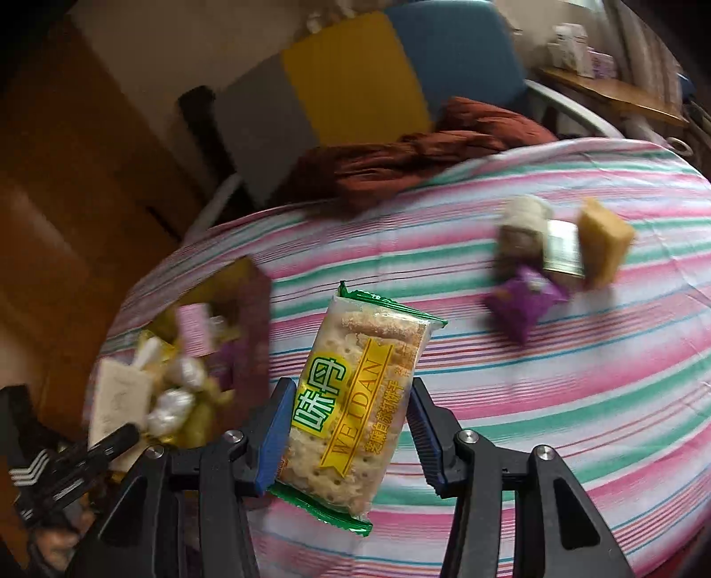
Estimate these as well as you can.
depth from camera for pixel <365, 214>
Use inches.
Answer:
13.9 in
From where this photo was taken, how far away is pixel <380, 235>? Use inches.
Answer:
12.6 in
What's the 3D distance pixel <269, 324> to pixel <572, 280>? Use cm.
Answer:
30.6 cm
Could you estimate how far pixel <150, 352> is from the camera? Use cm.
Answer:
33.6 cm
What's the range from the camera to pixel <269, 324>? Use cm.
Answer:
30.0 cm
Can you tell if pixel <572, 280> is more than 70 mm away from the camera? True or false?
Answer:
True
